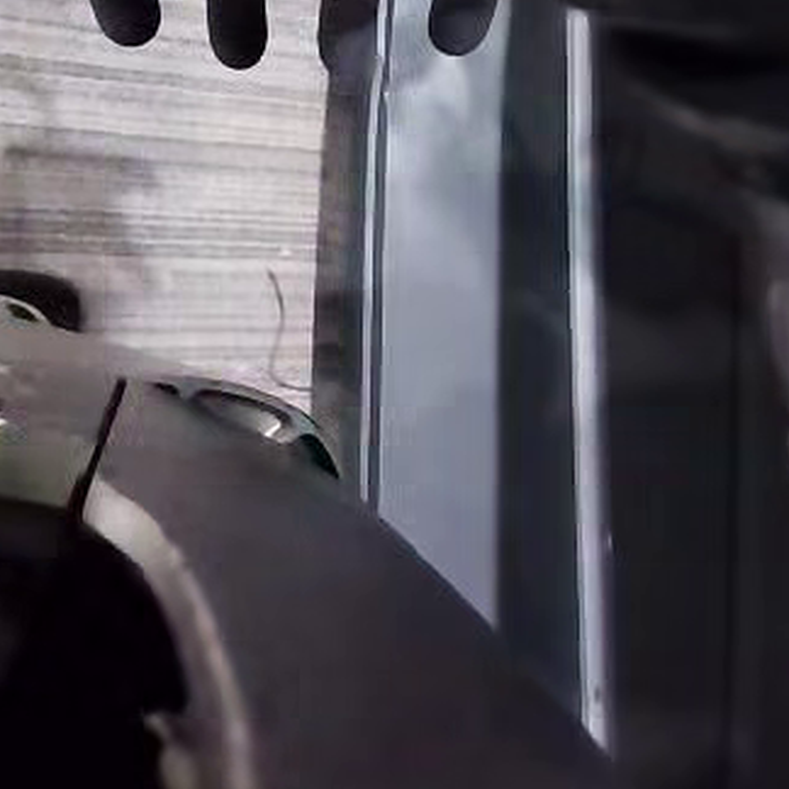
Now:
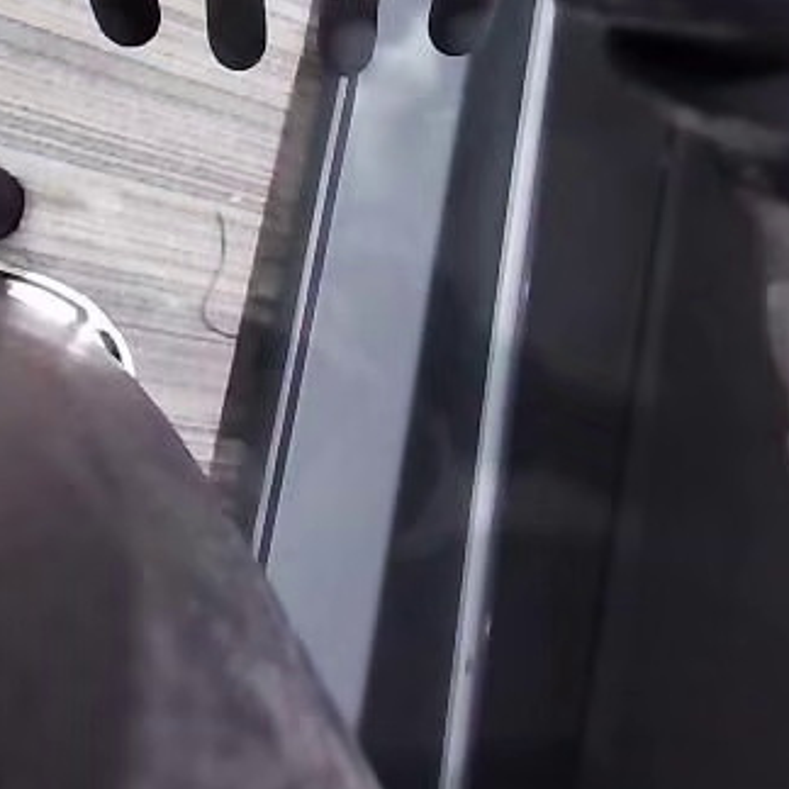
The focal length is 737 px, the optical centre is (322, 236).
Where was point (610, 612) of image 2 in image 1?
[745, 612]
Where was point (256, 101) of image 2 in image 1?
[288, 148]
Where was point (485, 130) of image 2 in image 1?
[529, 143]
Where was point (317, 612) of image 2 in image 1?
hidden
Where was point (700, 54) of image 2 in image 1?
on the gripper
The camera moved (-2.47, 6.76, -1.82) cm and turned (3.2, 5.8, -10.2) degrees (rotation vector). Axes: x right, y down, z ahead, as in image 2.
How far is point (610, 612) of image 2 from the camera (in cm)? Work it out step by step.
Match in image 1: (745, 612)
Lens distortion: small
Without the rotation = (745, 612) rotated by (-3.2, -5.8, 10.2) degrees = (589, 708)
Disparity in y = 708 - 612 = 96 px
Pixels from centre = 708 - 236 = 472 px
Depth = (focal length * move down - pixels from centre * move ahead) / disparity = (737 * 6.76 - 472 * (-1.82)) / 96 = (4982.12 - (-859.04)) / 96 = 5841.16 / 96 = 60.8 cm
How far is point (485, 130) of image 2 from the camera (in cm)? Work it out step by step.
Match in image 1: (529, 143)
Lens distortion: small
Without the rotation = (529, 143) rotated by (-3.2, -5.8, 10.2) degrees = (459, 217)
Disparity in y = 217 - 130 = 87 px
Pixels from centre = 217 - 236 = -19 px
Depth = (focal length * move down - pixels from centre * move ahead) / disparity = (737 * 6.76 - (-19) * (-1.82)) / 87 = (4982.12 - 34.58) / 87 = 4947.54 / 87 = 56.9 cm
